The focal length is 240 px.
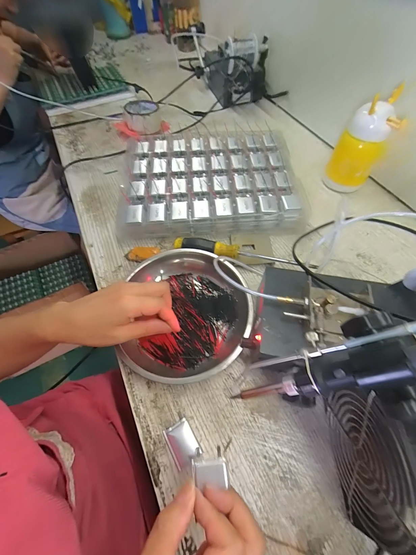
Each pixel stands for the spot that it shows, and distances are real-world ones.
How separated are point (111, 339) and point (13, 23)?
88.5 cm

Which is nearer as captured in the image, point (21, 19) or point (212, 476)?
point (212, 476)

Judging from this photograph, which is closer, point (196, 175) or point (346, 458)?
point (346, 458)

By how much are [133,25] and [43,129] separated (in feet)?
2.16

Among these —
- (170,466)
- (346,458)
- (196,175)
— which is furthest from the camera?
(196,175)

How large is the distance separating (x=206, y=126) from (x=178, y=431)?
65.3 cm

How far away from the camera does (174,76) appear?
0.80 meters

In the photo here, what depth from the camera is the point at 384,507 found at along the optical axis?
18.2 cm

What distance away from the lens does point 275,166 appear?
44.4 cm

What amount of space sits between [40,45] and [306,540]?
1.14 metres

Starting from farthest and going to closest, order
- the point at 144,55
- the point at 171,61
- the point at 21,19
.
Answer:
1. the point at 144,55
2. the point at 171,61
3. the point at 21,19

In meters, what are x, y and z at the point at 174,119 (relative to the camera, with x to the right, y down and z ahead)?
(-0.084, -0.401, 0.600)

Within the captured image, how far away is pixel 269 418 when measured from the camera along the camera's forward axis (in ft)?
0.91

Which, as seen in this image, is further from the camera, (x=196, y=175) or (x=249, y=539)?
(x=196, y=175)

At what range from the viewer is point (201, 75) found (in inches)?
25.12

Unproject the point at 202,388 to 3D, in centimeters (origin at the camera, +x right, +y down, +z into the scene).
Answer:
(-0.7, 13.9, 29.6)

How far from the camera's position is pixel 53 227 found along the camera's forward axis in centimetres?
80.5

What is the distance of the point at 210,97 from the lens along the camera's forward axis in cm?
70.5

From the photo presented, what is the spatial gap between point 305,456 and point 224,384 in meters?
0.11

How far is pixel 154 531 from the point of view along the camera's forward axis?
0.534ft

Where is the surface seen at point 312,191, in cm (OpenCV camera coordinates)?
(20.1, -16.6, 45.6)

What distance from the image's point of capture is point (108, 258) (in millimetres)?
400

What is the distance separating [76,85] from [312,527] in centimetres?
111.7
